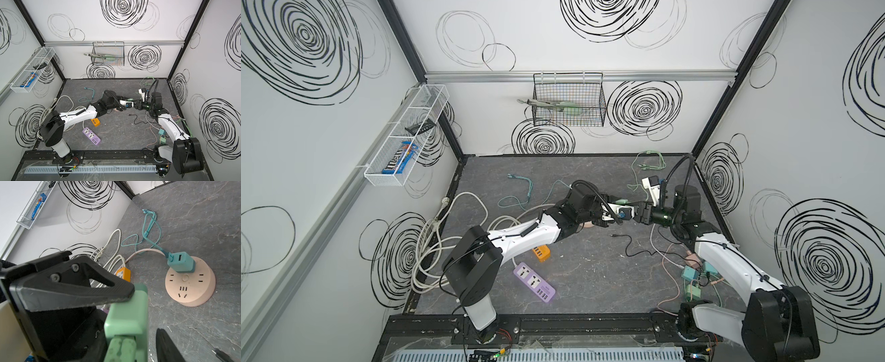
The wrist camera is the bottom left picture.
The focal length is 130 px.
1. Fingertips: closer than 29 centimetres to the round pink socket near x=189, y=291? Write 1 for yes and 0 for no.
1
